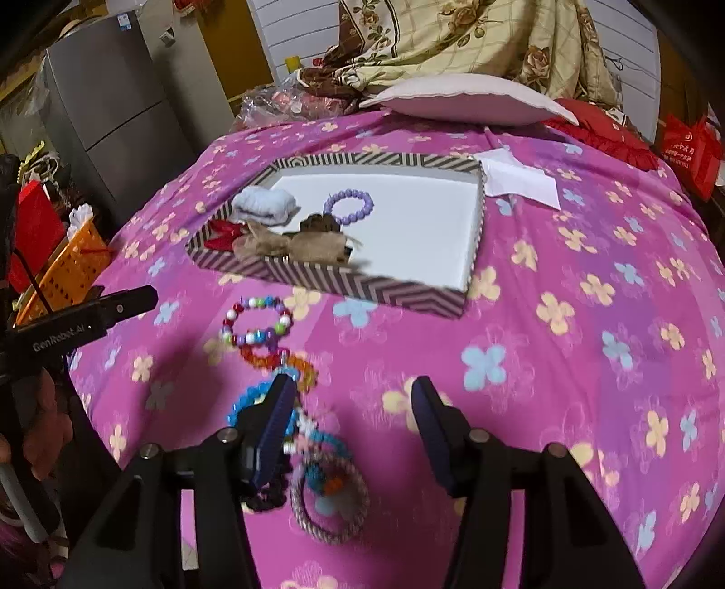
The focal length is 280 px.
The surface at (518, 306) lies at roughly 20 cm from the camera.
Checking the surface at (538, 168) against the surface at (427, 440), the farther from the camera turns out to be the surface at (538, 168).
The camera sees the surface at (388, 263) at a depth of 26 cm.
As far as I can tell, the surface at (212, 283) is 31 cm from the camera.
The z-distance from the camera to the surface at (383, 157) is 35 cm.
The camera is separated from the surface at (172, 283) by 33 cm.
Taking depth into account, the surface at (383, 157) and the surface at (172, 283) are 34 cm apart.
